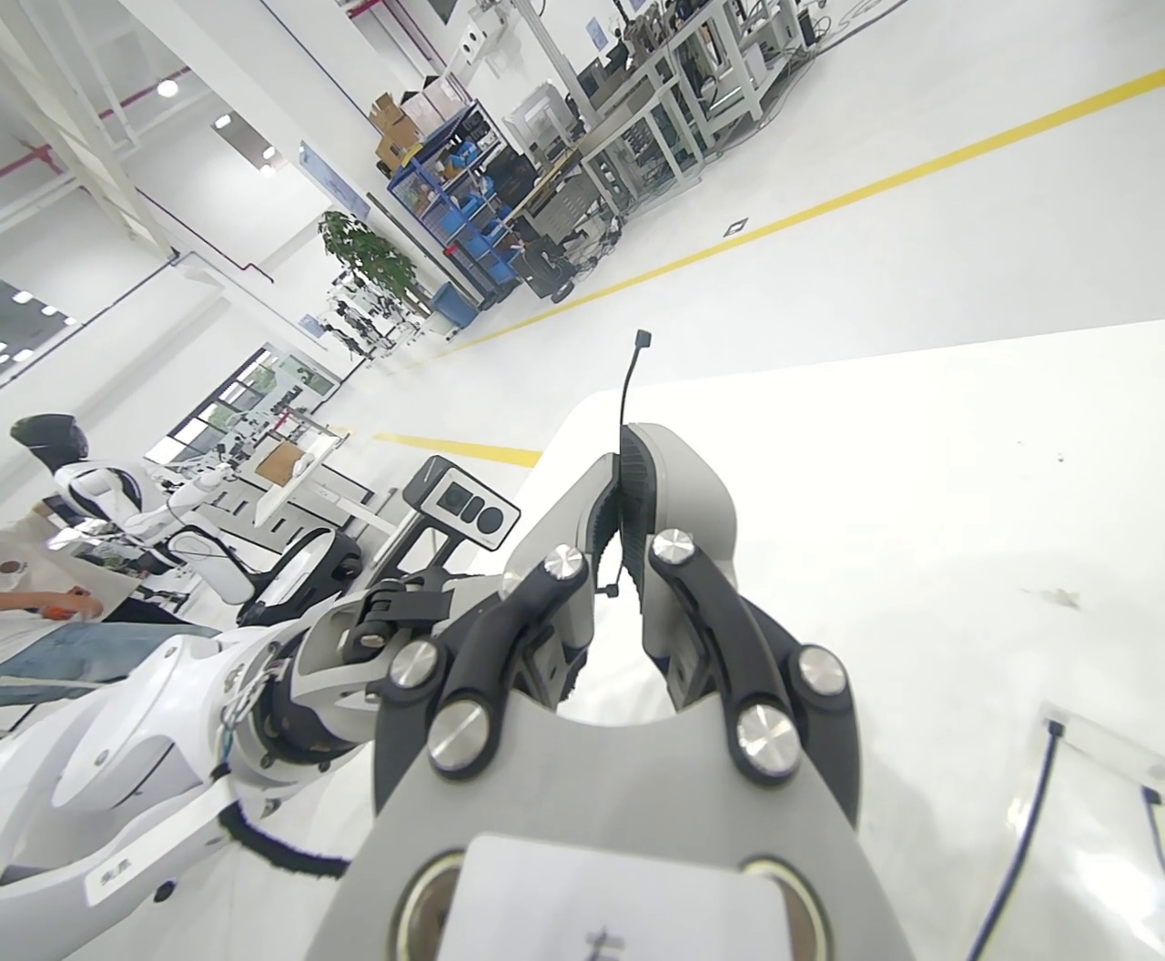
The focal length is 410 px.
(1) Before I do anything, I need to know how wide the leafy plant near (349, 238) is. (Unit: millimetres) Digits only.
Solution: 540
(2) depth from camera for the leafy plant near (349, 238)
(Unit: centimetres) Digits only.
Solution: 458
